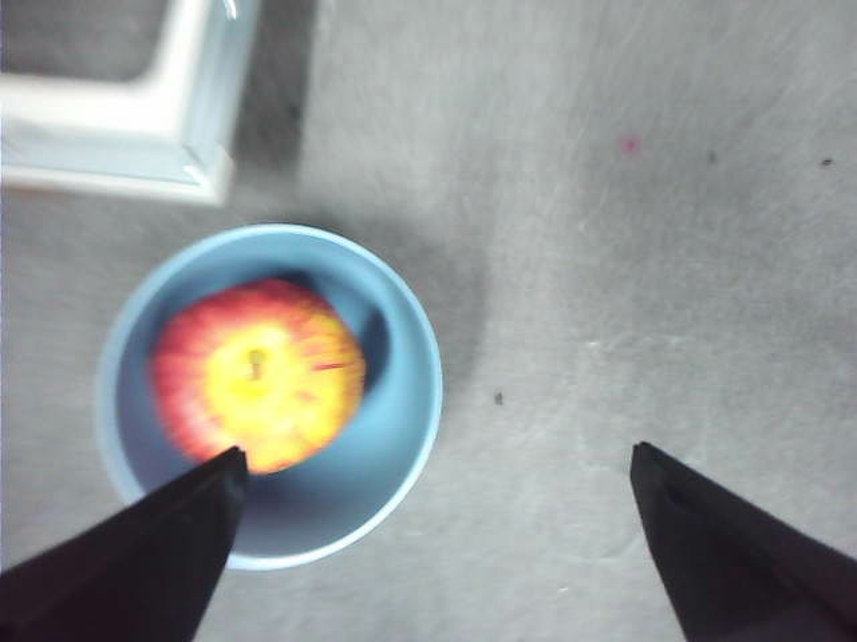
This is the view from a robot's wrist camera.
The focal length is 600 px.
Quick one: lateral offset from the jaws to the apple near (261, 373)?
My estimate is 62 millimetres to the left.

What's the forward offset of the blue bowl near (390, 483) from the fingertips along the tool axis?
I'd say 73 millimetres.

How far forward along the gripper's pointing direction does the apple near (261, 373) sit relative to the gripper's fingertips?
84 millimetres.

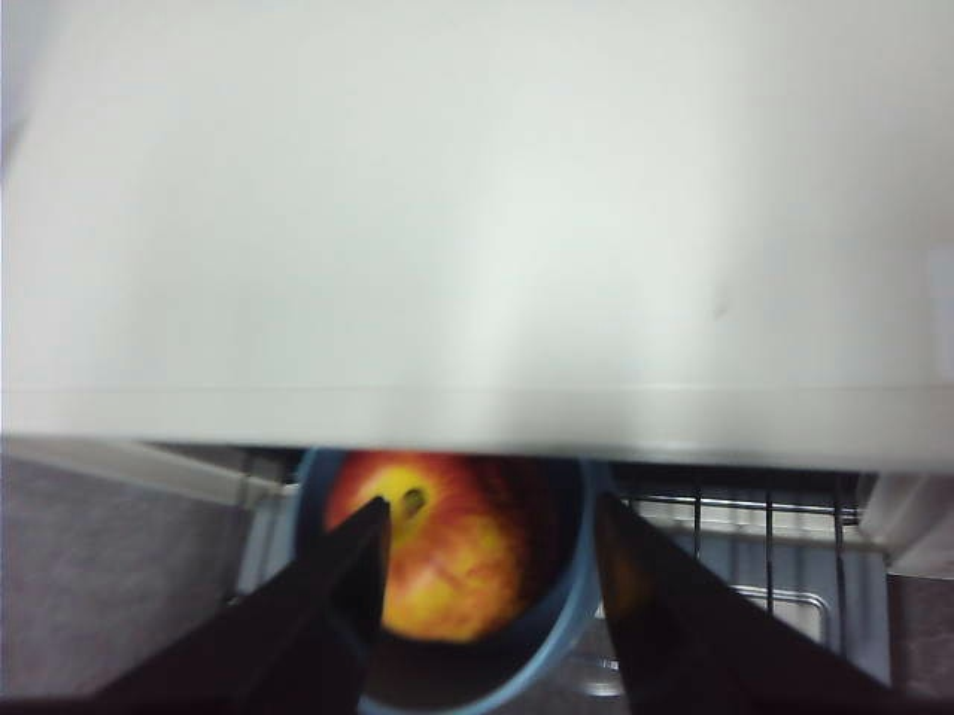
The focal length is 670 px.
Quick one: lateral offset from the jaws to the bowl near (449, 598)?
My estimate is 11 millimetres to the left.

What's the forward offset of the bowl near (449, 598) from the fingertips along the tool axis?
I'd say 38 millimetres.

